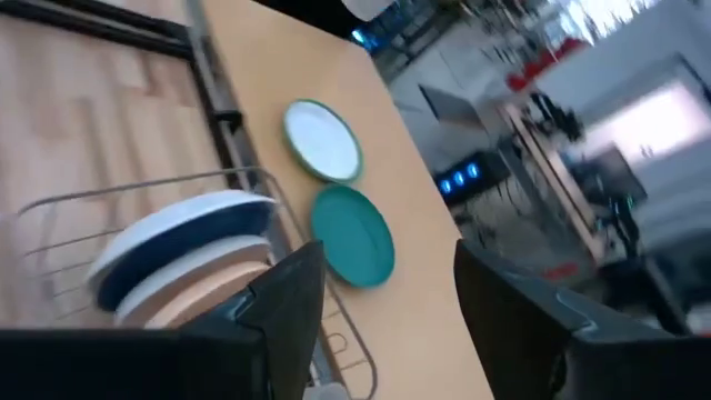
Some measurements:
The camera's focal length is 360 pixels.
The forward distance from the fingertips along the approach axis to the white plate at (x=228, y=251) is 9.8 inches.
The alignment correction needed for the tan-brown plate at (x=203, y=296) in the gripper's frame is 6.6 inches left and 6.7 inches down.
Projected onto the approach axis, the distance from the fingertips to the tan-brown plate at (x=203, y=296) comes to 8.6 inches.
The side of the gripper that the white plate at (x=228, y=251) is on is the left.
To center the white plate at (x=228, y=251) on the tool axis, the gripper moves 5.9 inches left and 5.3 inches down.
